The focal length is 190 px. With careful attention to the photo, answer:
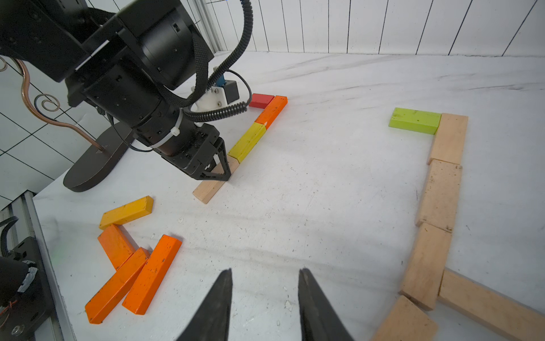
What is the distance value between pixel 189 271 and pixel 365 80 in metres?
0.457

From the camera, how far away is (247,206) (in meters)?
0.293

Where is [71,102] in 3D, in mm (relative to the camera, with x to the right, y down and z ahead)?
(-184, -60, 183)

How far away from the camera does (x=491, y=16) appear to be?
0.332 m

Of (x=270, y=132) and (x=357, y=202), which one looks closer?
(x=357, y=202)

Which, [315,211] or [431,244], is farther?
[315,211]

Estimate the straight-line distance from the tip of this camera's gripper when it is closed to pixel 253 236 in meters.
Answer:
0.172

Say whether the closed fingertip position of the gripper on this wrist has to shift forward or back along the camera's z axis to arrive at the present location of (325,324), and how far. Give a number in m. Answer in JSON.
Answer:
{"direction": "back", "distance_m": 0.033}

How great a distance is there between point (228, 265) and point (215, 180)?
12.9cm

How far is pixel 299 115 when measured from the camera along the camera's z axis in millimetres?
390

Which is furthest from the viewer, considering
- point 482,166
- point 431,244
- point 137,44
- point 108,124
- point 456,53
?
point 108,124

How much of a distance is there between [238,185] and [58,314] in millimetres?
303

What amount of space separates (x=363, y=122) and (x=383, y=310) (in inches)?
10.19

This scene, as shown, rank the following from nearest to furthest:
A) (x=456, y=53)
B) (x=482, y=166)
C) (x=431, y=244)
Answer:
1. (x=431, y=244)
2. (x=482, y=166)
3. (x=456, y=53)

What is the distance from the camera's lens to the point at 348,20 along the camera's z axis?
1.497ft

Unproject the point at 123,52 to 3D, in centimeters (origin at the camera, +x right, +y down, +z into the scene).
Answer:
(-12.9, -9.9, 17.4)

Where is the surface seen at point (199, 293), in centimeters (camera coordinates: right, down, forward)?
(-8.1, 14.2, 23.7)

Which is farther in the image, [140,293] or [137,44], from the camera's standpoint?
[140,293]

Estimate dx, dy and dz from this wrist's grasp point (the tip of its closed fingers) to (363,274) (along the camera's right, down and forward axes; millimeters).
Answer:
(105, 54, 109)

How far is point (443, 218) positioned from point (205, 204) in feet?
1.017

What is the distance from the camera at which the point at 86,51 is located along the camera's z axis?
0.153 m

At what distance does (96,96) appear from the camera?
0.181 metres

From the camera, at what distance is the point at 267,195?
11.65 inches

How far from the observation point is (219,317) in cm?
7.0

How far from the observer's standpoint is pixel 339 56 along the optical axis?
0.482m

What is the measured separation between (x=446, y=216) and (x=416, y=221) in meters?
0.026

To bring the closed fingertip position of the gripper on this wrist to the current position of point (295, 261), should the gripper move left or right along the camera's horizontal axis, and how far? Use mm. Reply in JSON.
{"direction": "right", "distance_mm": 37}
